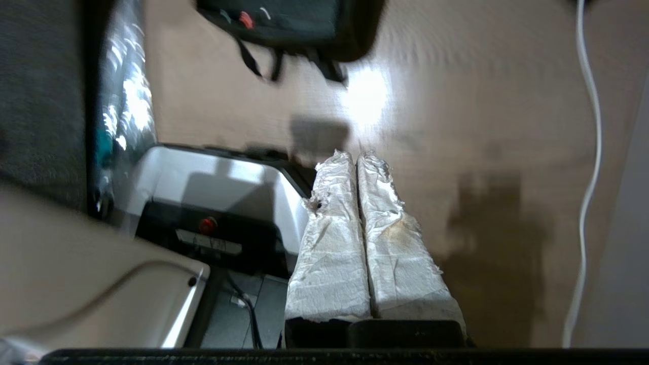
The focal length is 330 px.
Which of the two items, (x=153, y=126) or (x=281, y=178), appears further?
(x=153, y=126)

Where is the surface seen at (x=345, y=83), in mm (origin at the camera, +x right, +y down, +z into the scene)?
(41, -226, 733)

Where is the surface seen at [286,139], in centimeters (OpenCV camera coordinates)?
(-9.7, -11.0, 78.9)

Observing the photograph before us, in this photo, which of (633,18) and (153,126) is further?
(153,126)

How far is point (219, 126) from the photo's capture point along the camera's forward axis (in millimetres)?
827

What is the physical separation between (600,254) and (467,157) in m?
0.33

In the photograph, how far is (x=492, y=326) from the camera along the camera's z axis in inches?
29.80

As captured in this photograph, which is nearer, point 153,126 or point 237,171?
point 237,171

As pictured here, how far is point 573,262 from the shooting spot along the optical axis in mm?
686

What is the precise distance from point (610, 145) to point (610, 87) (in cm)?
10.9

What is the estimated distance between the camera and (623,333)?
1.964 feet

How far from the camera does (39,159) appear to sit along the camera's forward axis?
0.71 metres

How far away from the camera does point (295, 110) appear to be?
2.531 ft

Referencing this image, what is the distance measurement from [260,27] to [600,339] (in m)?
0.91

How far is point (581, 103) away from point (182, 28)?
0.90 metres

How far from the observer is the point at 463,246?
73.2cm

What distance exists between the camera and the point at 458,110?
68.5 cm

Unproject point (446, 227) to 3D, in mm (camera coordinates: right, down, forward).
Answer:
(267, 94, 732)

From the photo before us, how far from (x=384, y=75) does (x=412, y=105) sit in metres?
0.09

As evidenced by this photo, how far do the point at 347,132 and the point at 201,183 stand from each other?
337mm

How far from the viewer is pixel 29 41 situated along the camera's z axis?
2.193ft
